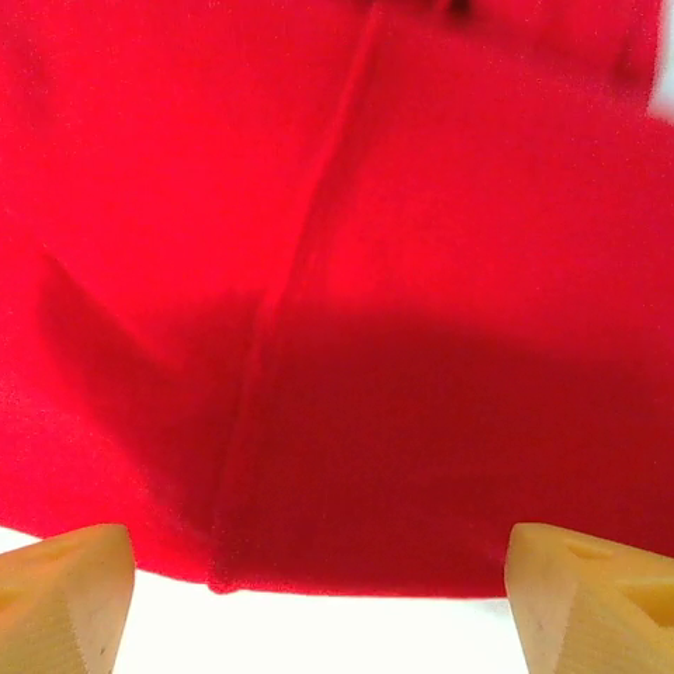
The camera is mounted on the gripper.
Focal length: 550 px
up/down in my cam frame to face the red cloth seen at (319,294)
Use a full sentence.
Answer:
The gripper, to aim squarely at the red cloth seen at (319,294), must move in the image up.
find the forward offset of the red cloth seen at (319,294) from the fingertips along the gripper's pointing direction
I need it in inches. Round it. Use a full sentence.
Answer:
Projected onto the approach axis, the distance from the fingertips to the red cloth seen at (319,294) comes to 2 in.
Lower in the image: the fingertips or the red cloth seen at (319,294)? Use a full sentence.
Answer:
The fingertips are lower in the image.
